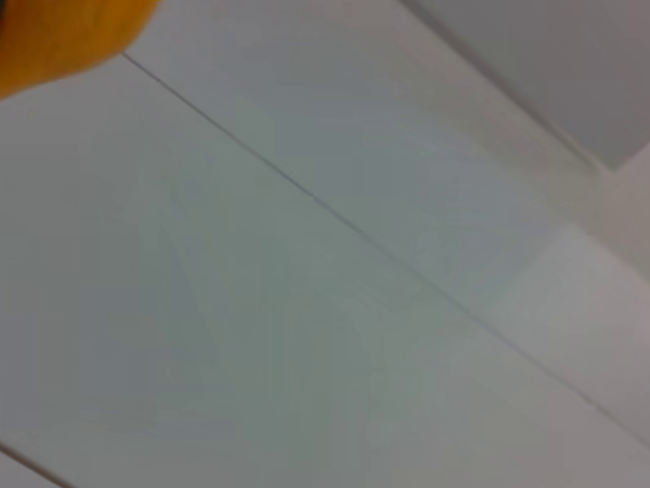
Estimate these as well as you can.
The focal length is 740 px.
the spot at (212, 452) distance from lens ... 16.2 inches
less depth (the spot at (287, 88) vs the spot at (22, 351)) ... the spot at (22, 351)
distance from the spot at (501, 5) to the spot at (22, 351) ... 44.2 inches
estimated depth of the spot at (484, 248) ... 31.9 inches
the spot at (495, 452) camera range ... 22.7 inches
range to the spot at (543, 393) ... 26.9 inches
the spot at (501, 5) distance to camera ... 50.8 inches
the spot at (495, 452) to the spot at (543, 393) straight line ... 5.0 inches
